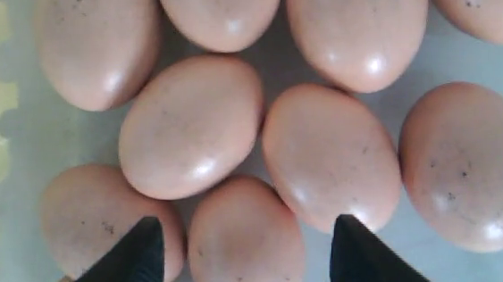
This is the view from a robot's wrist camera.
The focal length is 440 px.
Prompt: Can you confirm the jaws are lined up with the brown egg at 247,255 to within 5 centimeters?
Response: yep

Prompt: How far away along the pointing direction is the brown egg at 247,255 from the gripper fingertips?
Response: ~2.3 centimeters

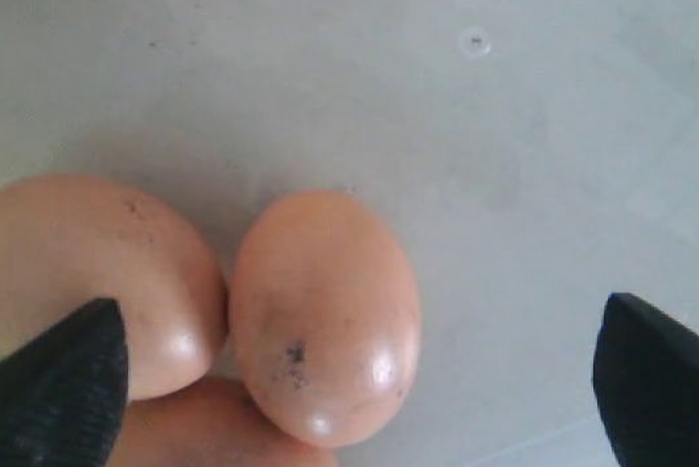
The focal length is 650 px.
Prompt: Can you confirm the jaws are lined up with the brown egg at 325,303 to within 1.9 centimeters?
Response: yep

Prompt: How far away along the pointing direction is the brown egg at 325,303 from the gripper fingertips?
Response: ~0.6 centimeters

